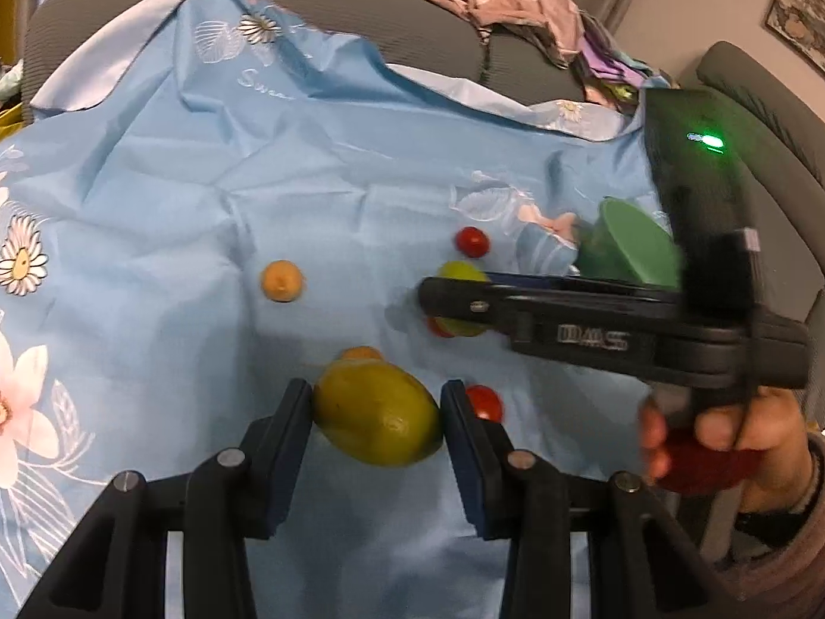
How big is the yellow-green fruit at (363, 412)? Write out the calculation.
Physical size: about 3.9 cm
Opposite edges: (313, 412), (438, 412)
Size in the image = 438 - 313 = 125 px
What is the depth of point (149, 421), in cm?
14.9
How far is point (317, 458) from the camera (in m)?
0.169
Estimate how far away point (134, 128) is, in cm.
28.6
